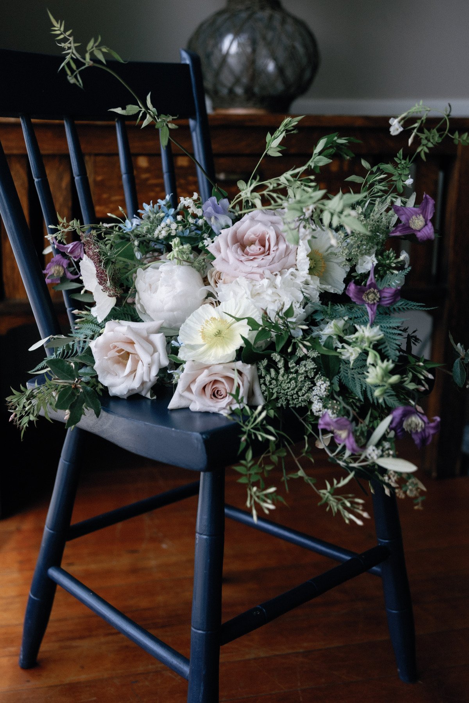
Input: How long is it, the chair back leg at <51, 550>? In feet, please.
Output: Best guess, 1.5 feet.
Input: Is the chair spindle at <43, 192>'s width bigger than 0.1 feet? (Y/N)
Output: N.
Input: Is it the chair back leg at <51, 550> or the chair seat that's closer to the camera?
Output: I'd say the chair seat.
